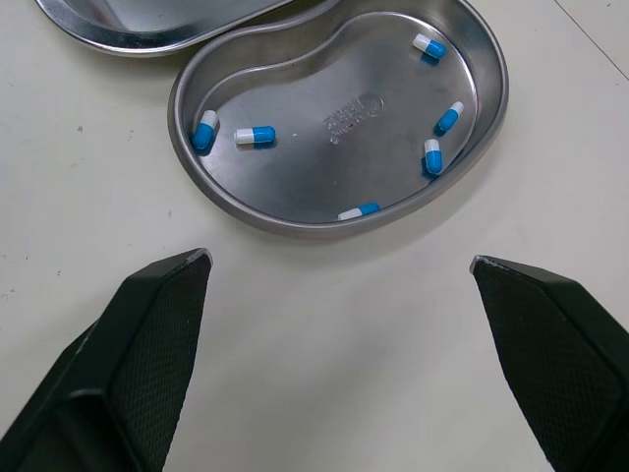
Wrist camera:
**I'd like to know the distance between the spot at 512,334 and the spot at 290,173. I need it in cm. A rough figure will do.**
13 centimeters

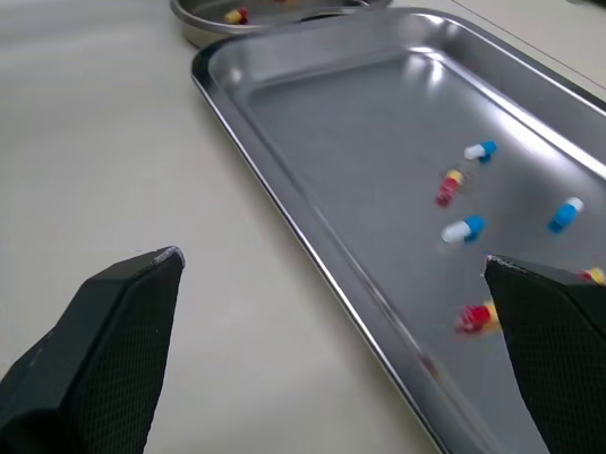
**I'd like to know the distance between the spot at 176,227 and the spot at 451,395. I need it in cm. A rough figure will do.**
14 centimeters

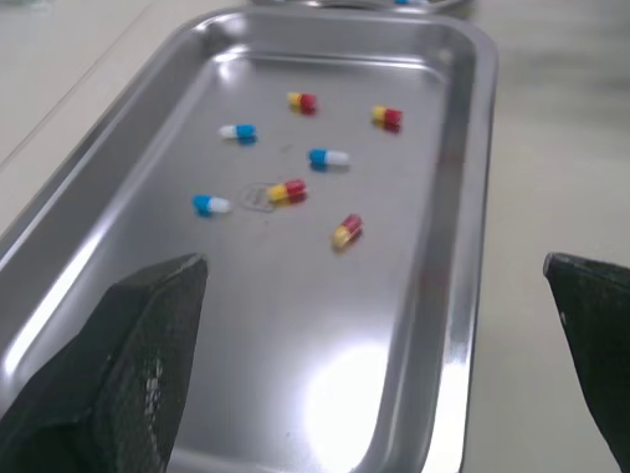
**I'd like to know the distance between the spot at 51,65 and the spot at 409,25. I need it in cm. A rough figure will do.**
26 centimeters

